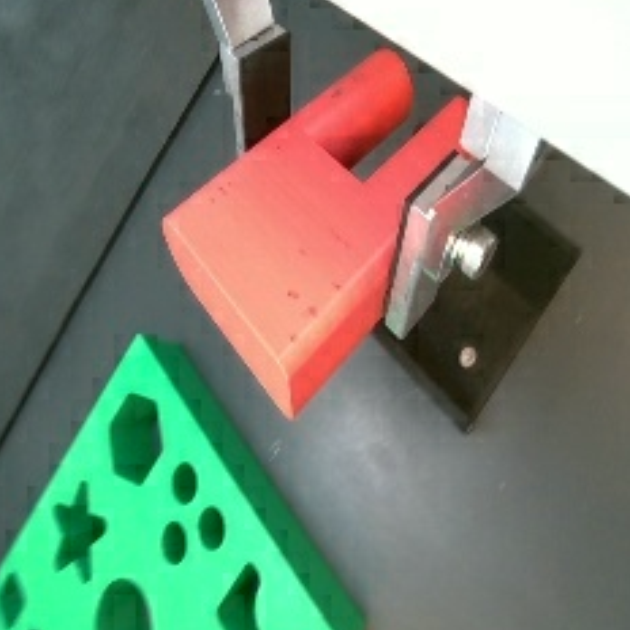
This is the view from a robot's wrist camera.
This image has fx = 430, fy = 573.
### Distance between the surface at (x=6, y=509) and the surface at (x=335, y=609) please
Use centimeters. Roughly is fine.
35

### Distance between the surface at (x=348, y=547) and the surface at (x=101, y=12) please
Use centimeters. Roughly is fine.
39

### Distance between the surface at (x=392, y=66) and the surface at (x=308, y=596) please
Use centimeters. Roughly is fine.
23

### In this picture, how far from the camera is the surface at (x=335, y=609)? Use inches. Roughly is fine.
11

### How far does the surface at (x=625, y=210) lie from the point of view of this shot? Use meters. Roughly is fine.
0.28

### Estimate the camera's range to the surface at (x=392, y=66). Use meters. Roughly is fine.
0.18

